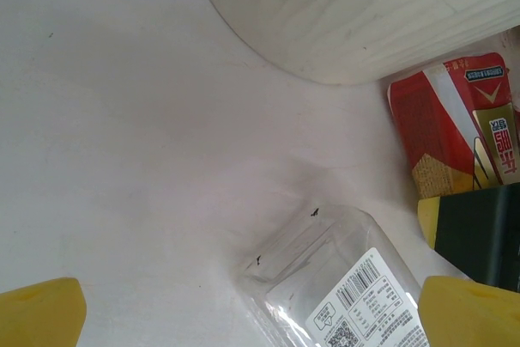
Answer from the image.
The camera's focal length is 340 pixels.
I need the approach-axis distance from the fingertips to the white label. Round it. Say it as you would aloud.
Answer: six centimetres
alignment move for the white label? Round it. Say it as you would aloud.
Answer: right seven centimetres, down nine centimetres
